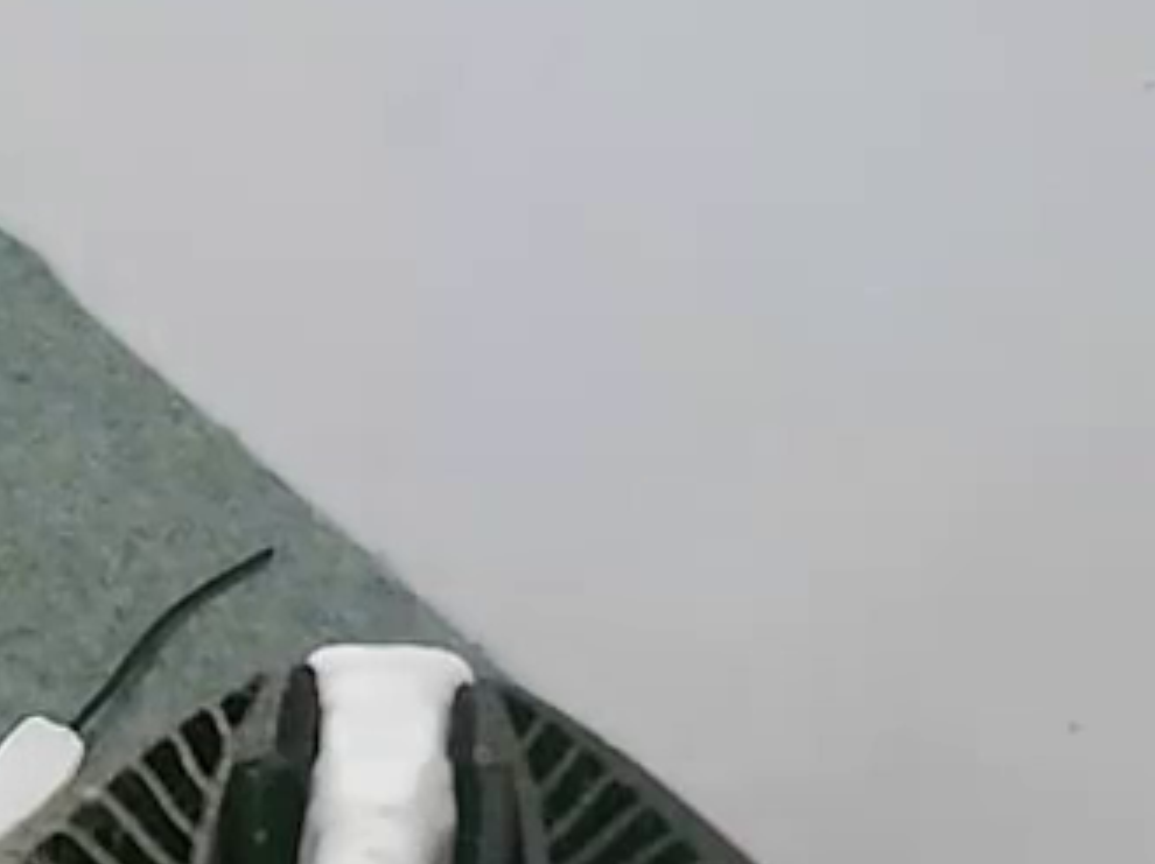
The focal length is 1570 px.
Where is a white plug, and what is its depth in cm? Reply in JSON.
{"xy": [379, 795], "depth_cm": 11.7}
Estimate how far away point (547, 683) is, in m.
0.576
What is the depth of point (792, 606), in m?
0.526
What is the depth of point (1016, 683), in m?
0.503
